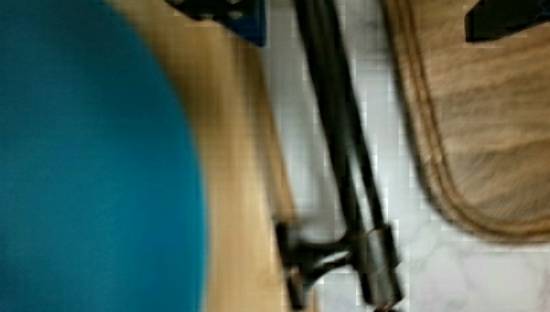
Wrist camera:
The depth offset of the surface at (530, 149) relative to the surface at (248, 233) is 96 mm.
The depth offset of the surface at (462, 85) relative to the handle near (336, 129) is 66 mm.
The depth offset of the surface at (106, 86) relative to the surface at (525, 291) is -116 mm.
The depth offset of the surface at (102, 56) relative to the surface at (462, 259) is -123 mm.
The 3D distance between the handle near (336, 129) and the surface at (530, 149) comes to 148 mm.
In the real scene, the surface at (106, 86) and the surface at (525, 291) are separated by 289 mm, point to point.
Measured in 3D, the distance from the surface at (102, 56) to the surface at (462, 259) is 256 mm.
